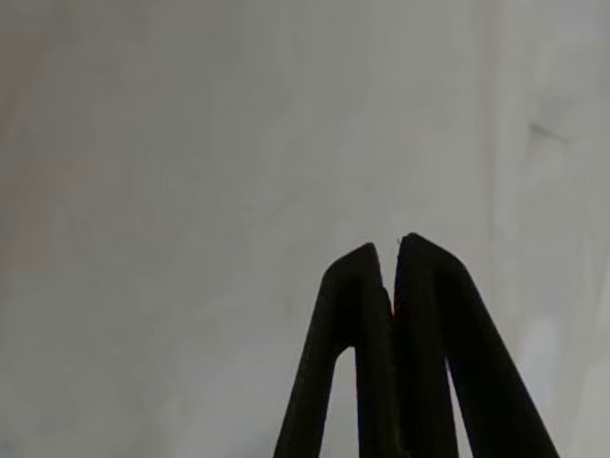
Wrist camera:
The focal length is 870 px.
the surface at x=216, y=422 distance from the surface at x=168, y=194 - 0.06 m.
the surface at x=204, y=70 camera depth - 0.17 m.
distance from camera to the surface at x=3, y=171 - 0.17 m.
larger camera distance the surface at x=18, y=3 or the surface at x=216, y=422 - The surface at x=216, y=422.
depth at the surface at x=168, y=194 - 0.18 m.
